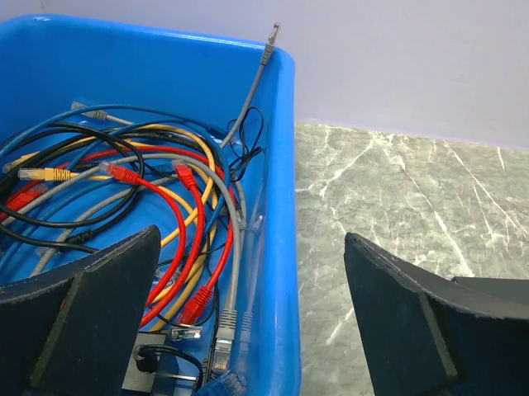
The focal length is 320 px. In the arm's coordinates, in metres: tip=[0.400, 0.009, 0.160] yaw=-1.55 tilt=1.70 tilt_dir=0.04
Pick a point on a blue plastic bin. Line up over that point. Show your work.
Blue plastic bin: pixel (59, 59)
Where the gripper would land: (236, 345)
Error right in the image ≈ -0.230 m
Error up in the image ≈ 0.282 m
Image right, in the arm's axes = (cos(yaw), sin(yaw)) = (cos(-1.55), sin(-1.55)) = (0.021, -1.000)
Image up, in the arm's axes = (-sin(yaw), cos(yaw)) = (1.000, 0.021)
Move = error right · image right + error up · image up = -0.230 · (0.021, -1.000) + 0.282 · (1.000, 0.021) = (0.277, 0.236) m
Target = tip + move = (0.400, 0.009) + (0.277, 0.236) = (0.677, 0.245) m
Length of the move = √(0.277² + 0.236²) = 0.364 m
Lined up before the move (within 0.02 m)? 0.364 ≥ 0.02, so no
